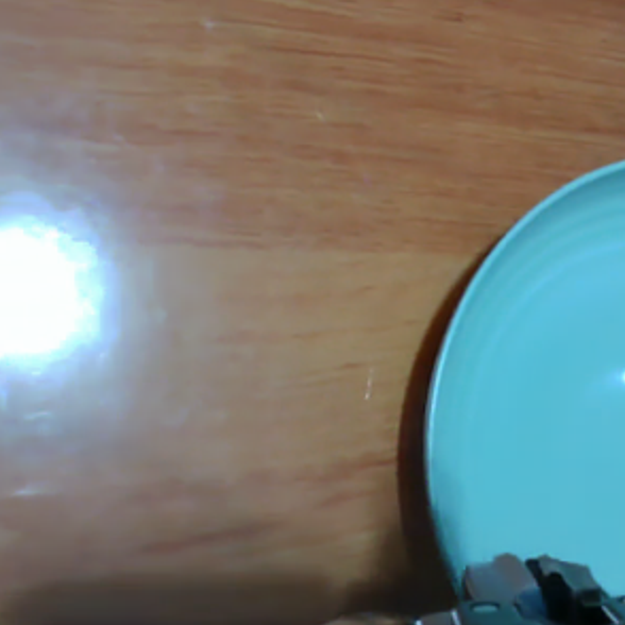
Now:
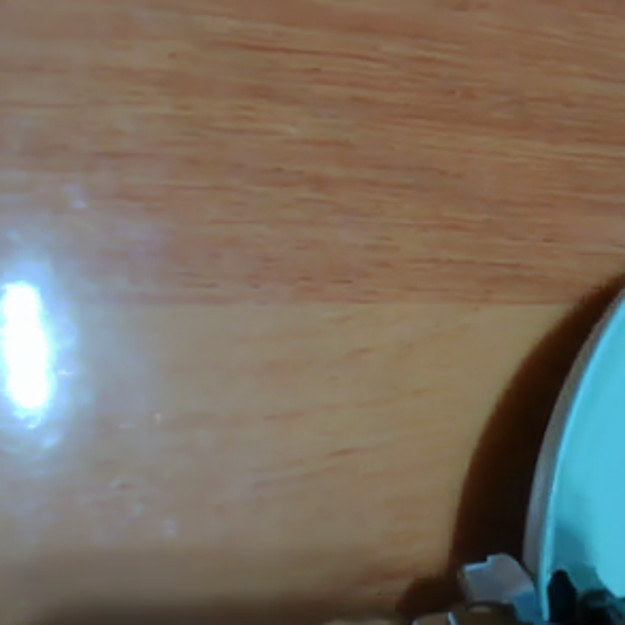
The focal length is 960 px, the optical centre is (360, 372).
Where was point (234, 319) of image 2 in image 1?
[272, 261]
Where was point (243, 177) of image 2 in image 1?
[281, 151]
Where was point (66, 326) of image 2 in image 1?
[145, 263]
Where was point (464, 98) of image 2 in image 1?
[455, 92]
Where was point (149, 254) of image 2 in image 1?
[210, 209]
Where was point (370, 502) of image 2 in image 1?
[370, 402]
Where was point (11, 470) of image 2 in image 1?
[108, 366]
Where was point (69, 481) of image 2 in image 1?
[149, 376]
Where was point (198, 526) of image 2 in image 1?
[242, 413]
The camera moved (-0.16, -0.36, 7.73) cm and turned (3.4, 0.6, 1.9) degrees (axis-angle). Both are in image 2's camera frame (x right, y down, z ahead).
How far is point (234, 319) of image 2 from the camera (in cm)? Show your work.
Same point in image 1: (272, 261)
Lens distortion: small
Without the rotation = (272, 261) rotated by (-3.4, -0.6, -1.9) degrees = (260, 321)
Disparity in x = 260 - 234 = 26 px
Pixels from centre = 260 - 360 = -100 px
Depth = (focal length * move right - pixels from centre * move ahead) / disparity = (960 * (-0.16) - (-100) * 7.73) / 26 = (-153.6 - (-773)) / 26 = 619.4 / 26 = 23.8 cm
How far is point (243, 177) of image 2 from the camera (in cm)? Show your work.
Same point in image 1: (281, 151)
Lens distortion: small
Without the rotation = (281, 151) rotated by (-3.4, -0.6, -1.9) degrees = (266, 213)
Disparity in y = 213 - 177 = 36 px
Pixels from centre = 213 - 372 = -159 px
Depth = (focal length * move down - pixels from centre * move ahead) / disparity = (960 * (-0.36) - (-159) * 7.73) / 36 = (-345.6 - (-1229.07)) / 36 = 883.47 / 36 = 24.5 cm
